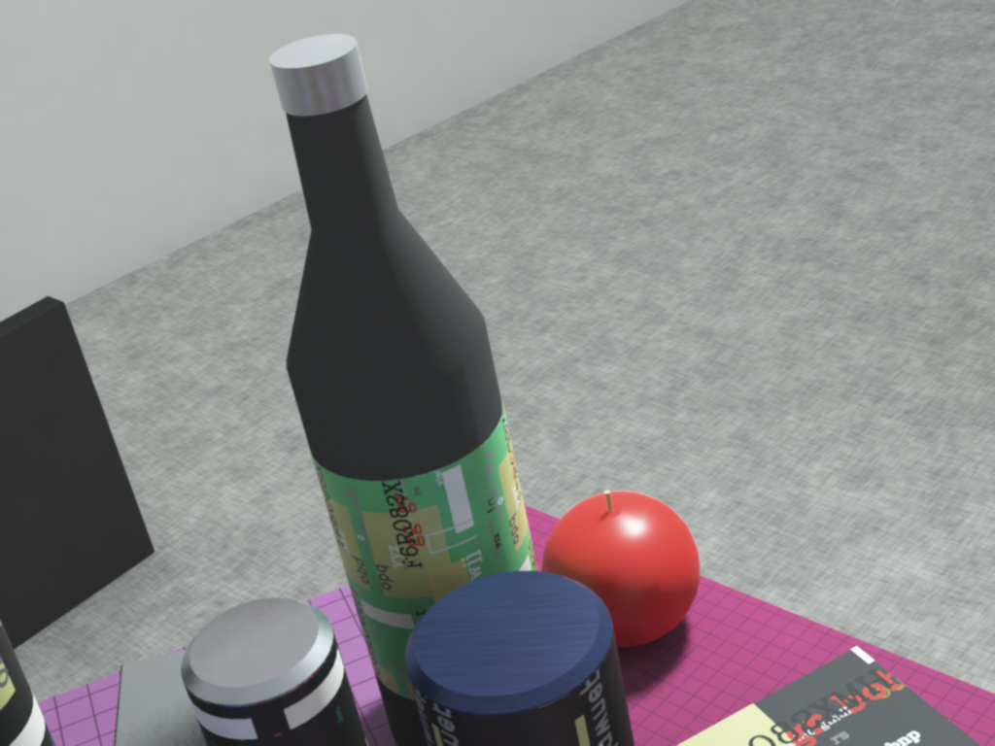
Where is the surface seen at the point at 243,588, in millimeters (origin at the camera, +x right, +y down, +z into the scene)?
(-359, 304, 2246)

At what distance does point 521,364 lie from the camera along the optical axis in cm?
263.3

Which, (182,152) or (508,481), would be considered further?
(182,152)

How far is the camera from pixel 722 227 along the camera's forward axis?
2923 mm

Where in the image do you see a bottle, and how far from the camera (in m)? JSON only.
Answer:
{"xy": [390, 381], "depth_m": 0.560}

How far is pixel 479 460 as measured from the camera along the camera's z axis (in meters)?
0.59

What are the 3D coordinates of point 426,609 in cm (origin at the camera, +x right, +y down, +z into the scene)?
(-2.7, 9.1, 61.0)

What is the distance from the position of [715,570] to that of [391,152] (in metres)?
1.68

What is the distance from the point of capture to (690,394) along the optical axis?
8.086 ft

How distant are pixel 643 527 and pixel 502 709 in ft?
0.54

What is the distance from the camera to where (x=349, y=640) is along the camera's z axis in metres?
0.74

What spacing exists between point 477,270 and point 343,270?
2.40m

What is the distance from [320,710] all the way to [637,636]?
18.9 cm

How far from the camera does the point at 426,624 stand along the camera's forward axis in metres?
0.57

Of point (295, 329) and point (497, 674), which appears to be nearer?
point (497, 674)

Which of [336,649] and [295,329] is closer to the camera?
[336,649]

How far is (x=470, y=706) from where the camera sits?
532 mm

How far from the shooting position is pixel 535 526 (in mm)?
792
